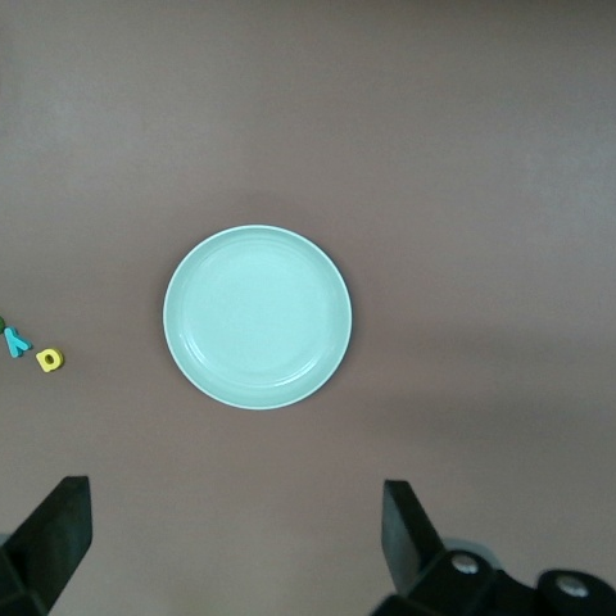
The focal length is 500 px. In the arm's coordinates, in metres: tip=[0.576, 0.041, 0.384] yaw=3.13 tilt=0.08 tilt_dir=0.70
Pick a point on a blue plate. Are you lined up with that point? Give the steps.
Blue plate: at (258, 302)
Where the gripper would land: (280, 306)
Error right in the image: about -0.024 m
Error up in the image: about 0.005 m
Image right, in the arm's axes = (cos(yaw), sin(yaw)) = (cos(3.13), sin(3.13)) = (-1.000, 0.012)
Image up, in the arm's axes = (-sin(yaw), cos(yaw)) = (-0.012, -1.000)
Move = error right * image right + error up * image up = -0.024 * (-1.000, 0.012) + 0.005 * (-0.012, -1.000) = (0.024, -0.005) m
New position = tip + move = (0.576, 0.041) + (0.024, -0.005) = (0.600, 0.036) m
Length of the move = sqrt(0.024^2 + (-0.005)^2) = 0.025 m
Lined up (within 0.02 m)? 0.025 >= 0.02, so no
